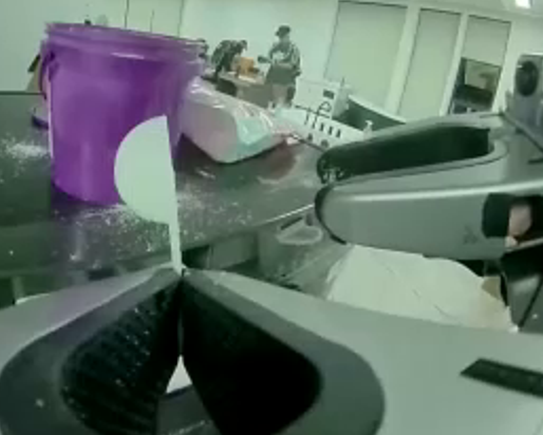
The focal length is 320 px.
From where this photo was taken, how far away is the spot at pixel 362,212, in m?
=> 0.139
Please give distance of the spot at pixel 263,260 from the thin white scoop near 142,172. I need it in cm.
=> 26.0
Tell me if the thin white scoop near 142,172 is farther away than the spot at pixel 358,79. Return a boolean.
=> false
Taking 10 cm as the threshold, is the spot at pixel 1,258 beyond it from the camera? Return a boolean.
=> true
